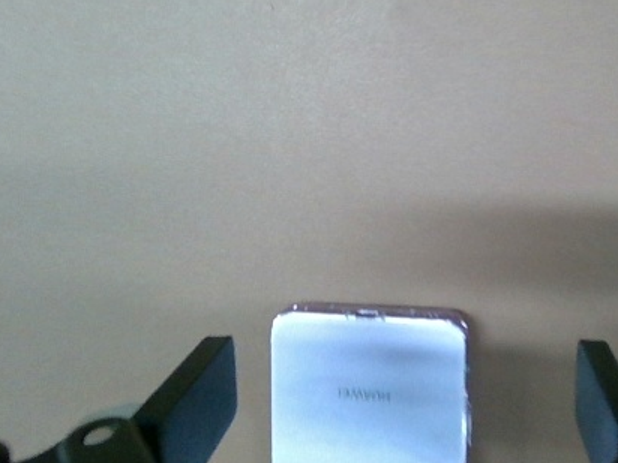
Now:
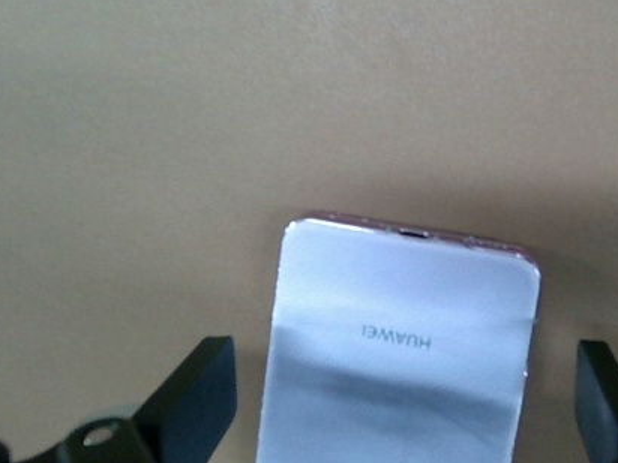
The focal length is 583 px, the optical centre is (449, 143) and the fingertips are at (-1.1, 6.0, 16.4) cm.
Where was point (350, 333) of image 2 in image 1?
[329, 395]
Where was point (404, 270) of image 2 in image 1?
[363, 344]
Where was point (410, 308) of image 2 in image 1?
[371, 372]
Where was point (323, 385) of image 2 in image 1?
[314, 436]
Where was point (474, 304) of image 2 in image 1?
[419, 364]
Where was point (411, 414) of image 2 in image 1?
[382, 451]
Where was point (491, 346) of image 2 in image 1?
[435, 394]
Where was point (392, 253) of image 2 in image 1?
[352, 333]
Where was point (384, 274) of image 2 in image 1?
[348, 349]
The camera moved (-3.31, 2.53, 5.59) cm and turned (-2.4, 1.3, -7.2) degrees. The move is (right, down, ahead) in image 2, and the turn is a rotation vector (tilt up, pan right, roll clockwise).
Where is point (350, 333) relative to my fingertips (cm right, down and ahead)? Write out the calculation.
In image 1: (329, 395)
Lens distortion: small
With the camera's turn undone = (329, 395) rotated by (2.4, -1.3, 7.2) degrees = (288, 350)
Parallax in x = 288 − 350 = -62 px
Pixels from centre = 288 − 449 = -161 px
Depth = (focal length × move right − pixels from centre × move ahead) / parallax = (583 × (-3.31) − (-161) × 5.59) / (-62) = (-1929.73 − (-899.99)) / (-62) = -1029.74 / (-62) = 16.6 cm
Right of the camera = (x − centre x) × depth / focal length = (350 − 449) × 16.6 / 583 = -2.8 cm
Down from the camera = (y − centre y) × depth / focal length = (333 − 143) × 16.6 / 583 = 5.4 cm
From the fingertips = (right, down, depth) − fingertips = (-2.8, 5.4, 16.6) − (-1.1, 6.0, 16.4) = (-1.7, -0.6, 0.2) cm
Between the fingers? yes
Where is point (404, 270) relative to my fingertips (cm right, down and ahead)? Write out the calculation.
In image 1: (363, 344)
Lens distortion: small
With the camera's turn undone = (363, 344) rotated by (2.4, -1.3, 7.2) degrees = (328, 305)
Parallax in x = 328 − 404 = -76 px
Pixels from centre = 328 − 449 = -121 px
Depth = (focal length × move right − pixels from centre × move ahead) / parallax = (583 × (-3.31) − (-121) × 5.59) / (-76) = (-1929.73 − (-676.39)) / (-76) = -1253.34 / (-76) = 16.5 cm
Right of the camera = (x − centre x) × depth / focal length = (404 − 449) × 16.5 / 583 = -1.3 cm
Down from the camera = (y − centre y) × depth / focal length = (270 − 143) × 16.5 / 583 = 3.6 cm
From the fingertips = (right, down, depth) − fingertips = (-1.3, 3.6, 16.5) − (-1.1, 6.0, 16.4) = (-0.2, -2.4, 0.1) cm
Between the fingers? no
